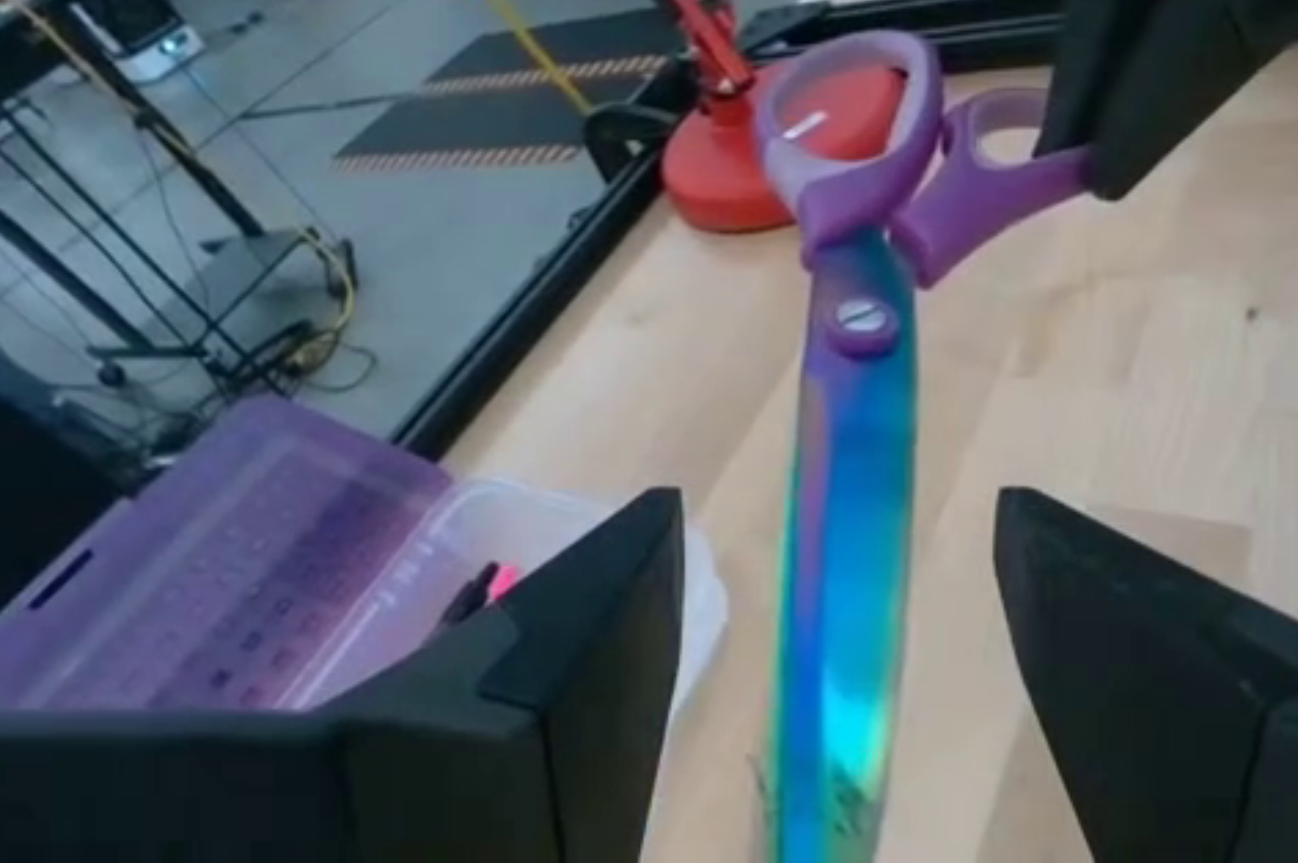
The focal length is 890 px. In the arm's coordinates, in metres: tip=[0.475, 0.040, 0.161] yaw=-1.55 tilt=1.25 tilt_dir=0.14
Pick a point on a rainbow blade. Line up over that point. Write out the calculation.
Rainbow blade: at (840, 564)
Where the gripper would land: (845, 530)
Gap right in the picture ≈ 0.002 m
Gap up in the picture ≈ -0.013 m
Picture right, in the arm's axes = (cos(yaw), sin(yaw)) = (cos(-1.55), sin(-1.55)) = (0.021, -1.000)
Picture up, in the arm's axes = (-sin(yaw), cos(yaw)) = (1.000, 0.021)
Move = gap right · picture right + gap up · picture up = 0.002 · (0.021, -1.000) + (-0.013) · (1.000, 0.021) = (-0.013, -0.002) m
Target = tip + move = (0.475, 0.040) + (-0.013, -0.002) = (0.462, 0.038) m
Length of the move = √((-0.013)² + (-0.002)²) = 0.013 m
Already lined up (within 0.02 m)? 0.013 < 0.02, so yes
